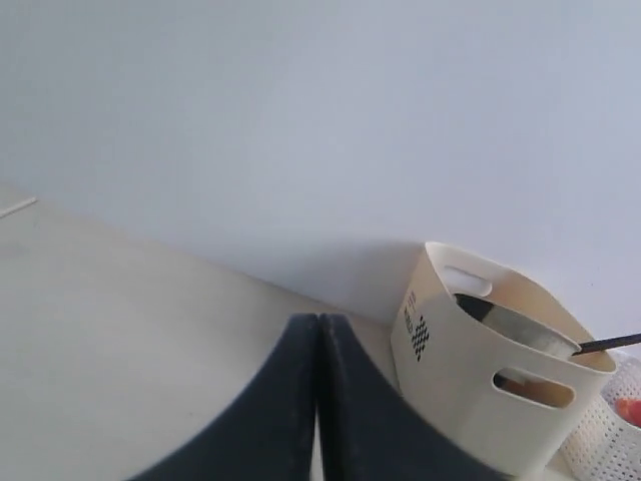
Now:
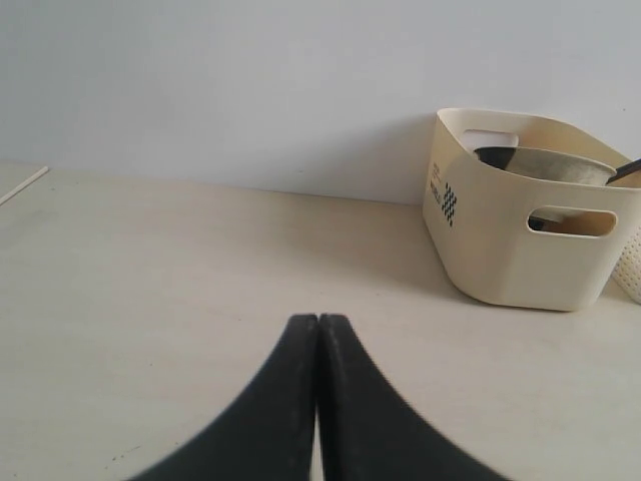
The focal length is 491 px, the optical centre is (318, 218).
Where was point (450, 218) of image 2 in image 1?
[418, 353]
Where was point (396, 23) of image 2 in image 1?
[405, 157]
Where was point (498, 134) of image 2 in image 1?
[474, 278]
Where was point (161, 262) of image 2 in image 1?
[125, 327]
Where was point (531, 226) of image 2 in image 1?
[495, 383]
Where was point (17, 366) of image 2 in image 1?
out of view
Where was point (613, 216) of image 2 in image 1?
[572, 392]
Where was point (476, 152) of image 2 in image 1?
[455, 296]
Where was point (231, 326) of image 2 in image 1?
[180, 416]
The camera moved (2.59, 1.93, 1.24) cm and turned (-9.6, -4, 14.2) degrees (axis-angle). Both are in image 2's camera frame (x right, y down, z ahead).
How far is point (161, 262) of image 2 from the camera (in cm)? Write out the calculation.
Same point in image 1: (125, 327)
Lens distortion: small
Without the rotation = (125, 327) rotated by (9.6, 4, -14.2) degrees = (189, 280)
Shift in x = 189 - 161 = 28 px
Pixels from centre = 189 - 318 = -129 px
Depth = (focal length * move right - pixels from centre * move ahead) / shift = (491 * 2.59 - (-129) * 1.24) / 28 = (1271.69 - (-159.96)) / 28 = 1431.65 / 28 = 51.1 cm
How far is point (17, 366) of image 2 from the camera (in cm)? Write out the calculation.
Same point in image 1: out of view, so can't triangulate
Depth by eye ≈ 36.7 cm
